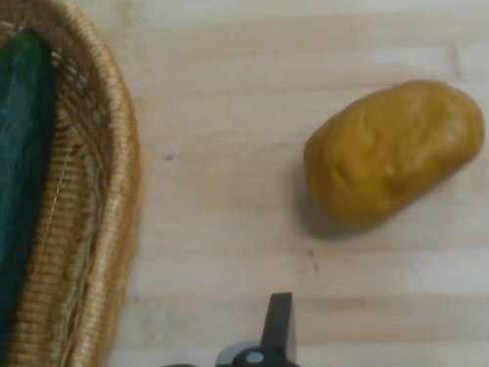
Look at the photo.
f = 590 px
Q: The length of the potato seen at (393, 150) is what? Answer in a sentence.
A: The actual length of the potato seen at (393, 150) is close to 8.9 cm.
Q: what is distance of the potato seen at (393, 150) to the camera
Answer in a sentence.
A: The distance between the lens and the potato seen at (393, 150) is 27.0 cm.
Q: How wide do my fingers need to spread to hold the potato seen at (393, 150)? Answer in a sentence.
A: The true width of the potato seen at (393, 150) is 5.4 cm.
